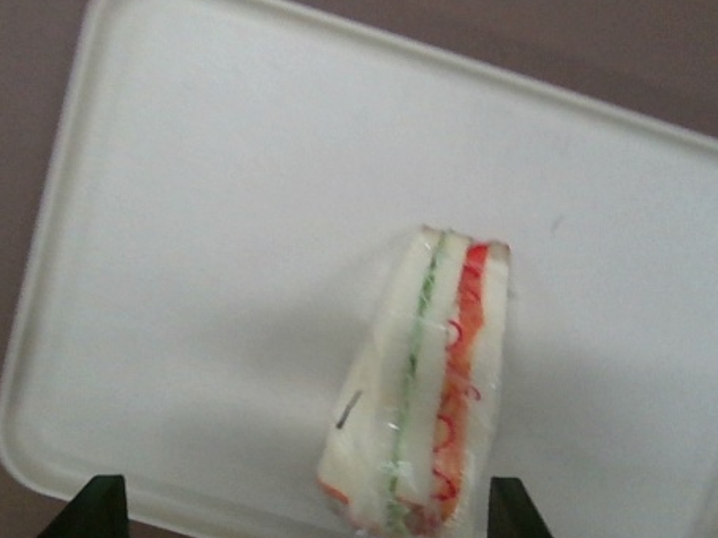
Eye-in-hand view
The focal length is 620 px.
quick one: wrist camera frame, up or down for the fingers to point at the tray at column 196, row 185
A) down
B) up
B
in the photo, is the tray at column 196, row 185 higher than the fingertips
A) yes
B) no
A
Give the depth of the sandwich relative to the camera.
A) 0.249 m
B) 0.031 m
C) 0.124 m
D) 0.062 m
A
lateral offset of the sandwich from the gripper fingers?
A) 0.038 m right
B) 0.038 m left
A
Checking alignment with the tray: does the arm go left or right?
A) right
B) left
B
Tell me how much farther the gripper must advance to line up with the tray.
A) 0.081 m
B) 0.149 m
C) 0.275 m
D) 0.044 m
B
